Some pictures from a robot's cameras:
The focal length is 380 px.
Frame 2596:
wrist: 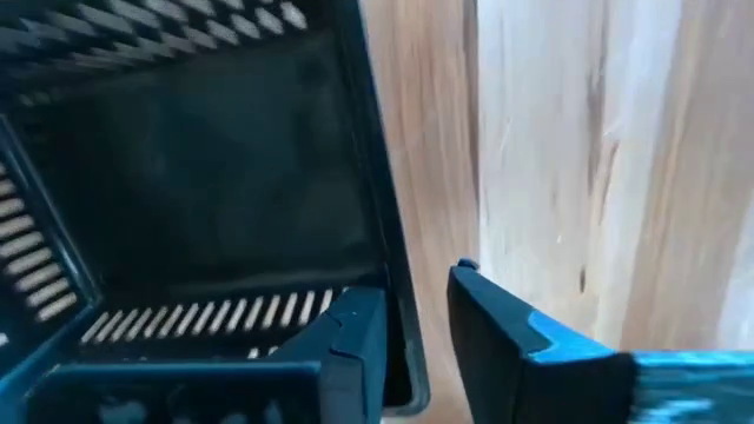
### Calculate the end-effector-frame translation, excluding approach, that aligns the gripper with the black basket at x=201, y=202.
left by 7.7 centimetres and up by 1.1 centimetres

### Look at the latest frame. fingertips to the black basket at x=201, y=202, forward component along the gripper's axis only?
approx. 3.6 centimetres

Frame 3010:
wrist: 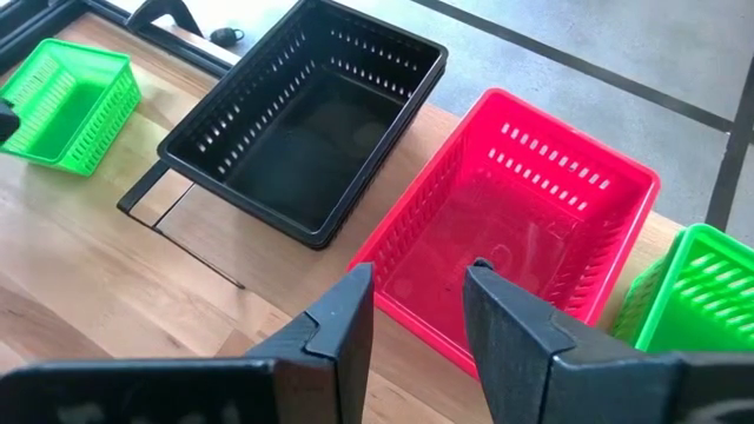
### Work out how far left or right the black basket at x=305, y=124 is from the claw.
left by 7.2 centimetres

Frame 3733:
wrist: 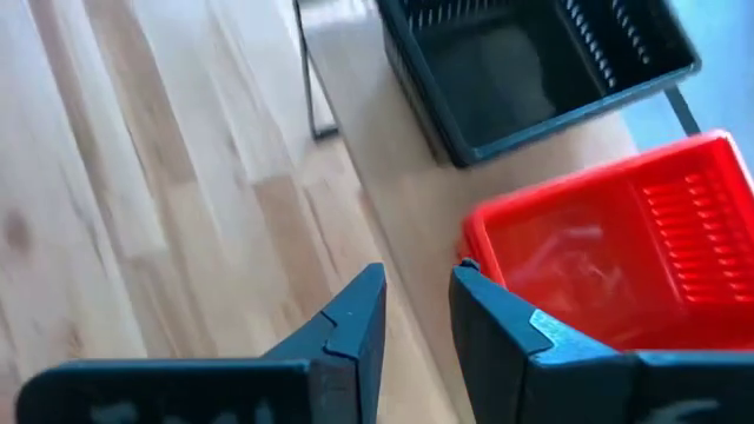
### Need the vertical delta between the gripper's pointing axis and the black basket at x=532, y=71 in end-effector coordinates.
up by 5.5 centimetres

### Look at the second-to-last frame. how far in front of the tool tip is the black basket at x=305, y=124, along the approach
approx. 20.7 centimetres

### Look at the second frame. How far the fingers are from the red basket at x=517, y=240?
approx. 18.8 centimetres

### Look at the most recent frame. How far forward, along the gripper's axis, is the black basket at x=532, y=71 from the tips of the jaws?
approx. 18.5 centimetres

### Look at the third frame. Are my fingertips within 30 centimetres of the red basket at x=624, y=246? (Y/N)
Y

